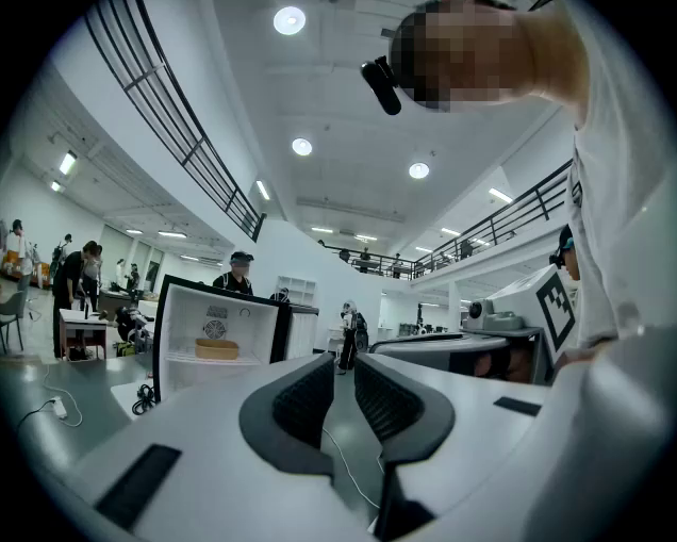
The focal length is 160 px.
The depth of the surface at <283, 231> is 4.65m.
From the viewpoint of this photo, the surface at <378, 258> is 6.50m away.
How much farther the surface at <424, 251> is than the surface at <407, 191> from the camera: 1.83m.
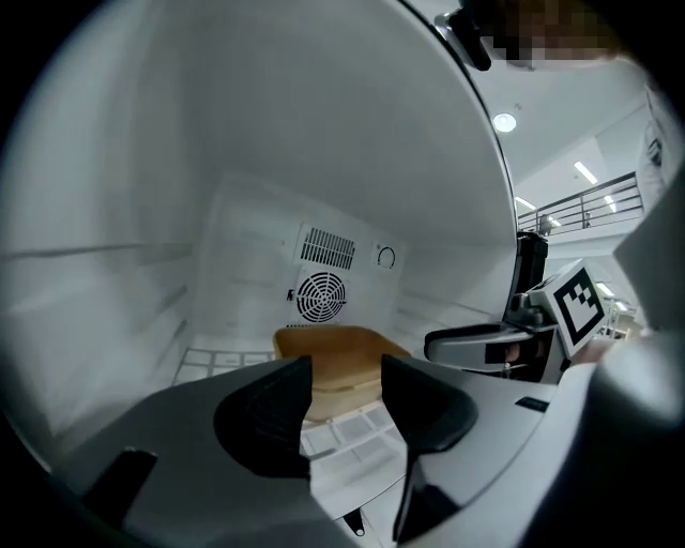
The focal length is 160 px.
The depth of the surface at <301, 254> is 0.22m.
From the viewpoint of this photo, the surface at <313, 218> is 0.22m away.
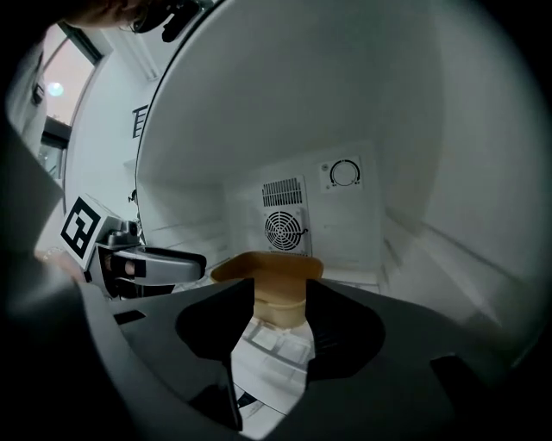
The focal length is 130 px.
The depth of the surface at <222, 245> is 0.33m.
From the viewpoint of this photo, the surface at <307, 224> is 0.23m away.
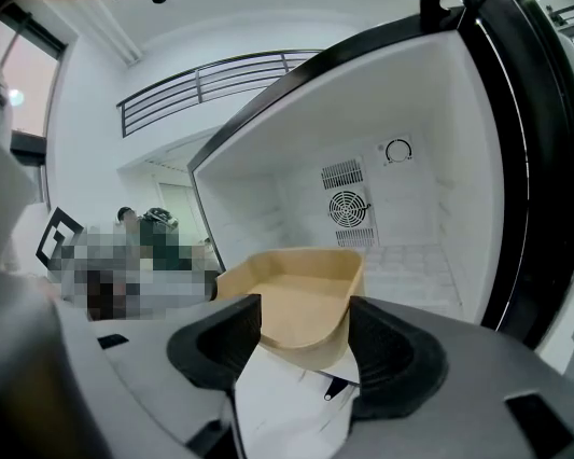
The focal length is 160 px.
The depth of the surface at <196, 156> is 0.25m.
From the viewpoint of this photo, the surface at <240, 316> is 0.08m away.
